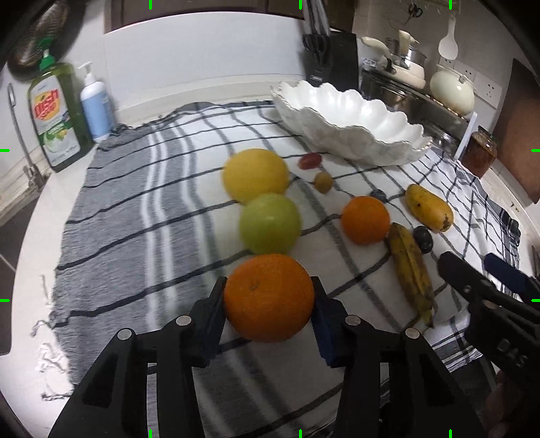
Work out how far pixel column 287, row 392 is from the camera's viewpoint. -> about 4.0 in
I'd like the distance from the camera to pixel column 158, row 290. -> about 5.5 in
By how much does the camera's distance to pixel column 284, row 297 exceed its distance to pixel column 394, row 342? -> about 1.0 in
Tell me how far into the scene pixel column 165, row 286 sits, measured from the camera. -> about 5.6 in
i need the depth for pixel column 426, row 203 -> about 7.4 in
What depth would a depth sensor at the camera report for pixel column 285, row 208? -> about 5.8 in
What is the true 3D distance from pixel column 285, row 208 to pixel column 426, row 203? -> about 6.9 in
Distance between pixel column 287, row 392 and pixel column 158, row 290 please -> about 4.7 in
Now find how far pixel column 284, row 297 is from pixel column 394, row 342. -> about 2.0 in
